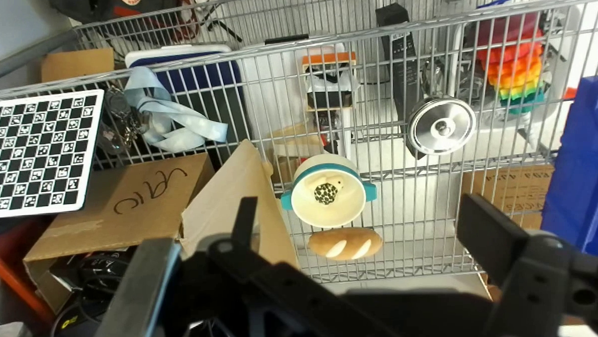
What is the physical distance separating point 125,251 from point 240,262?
0.462 m

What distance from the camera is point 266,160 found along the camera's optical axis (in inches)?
26.22

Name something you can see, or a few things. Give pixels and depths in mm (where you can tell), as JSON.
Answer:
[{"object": "silver lid", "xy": [442, 128]}, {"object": "bowl", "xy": [327, 216], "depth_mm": 687}, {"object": "loaf", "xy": [345, 242], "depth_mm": 746}]

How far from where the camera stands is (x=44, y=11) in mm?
1092

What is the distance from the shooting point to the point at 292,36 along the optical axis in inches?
41.33

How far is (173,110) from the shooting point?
57.1 cm

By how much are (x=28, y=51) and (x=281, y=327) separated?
3.845 feet

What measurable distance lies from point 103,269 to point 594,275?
0.528 meters

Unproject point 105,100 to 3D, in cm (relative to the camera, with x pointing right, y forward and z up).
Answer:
(-30.9, 58.3, 10.8)

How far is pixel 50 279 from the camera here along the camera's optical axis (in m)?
0.550

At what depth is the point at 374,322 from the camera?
75 millimetres

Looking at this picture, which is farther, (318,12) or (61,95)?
(318,12)

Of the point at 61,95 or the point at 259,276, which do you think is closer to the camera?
the point at 259,276

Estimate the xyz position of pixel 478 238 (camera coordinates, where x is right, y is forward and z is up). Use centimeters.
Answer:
(7.0, 14.5, -2.8)

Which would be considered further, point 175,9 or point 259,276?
point 175,9

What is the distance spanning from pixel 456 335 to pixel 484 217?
7.2cm

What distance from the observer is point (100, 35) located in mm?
1167

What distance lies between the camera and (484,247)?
141mm
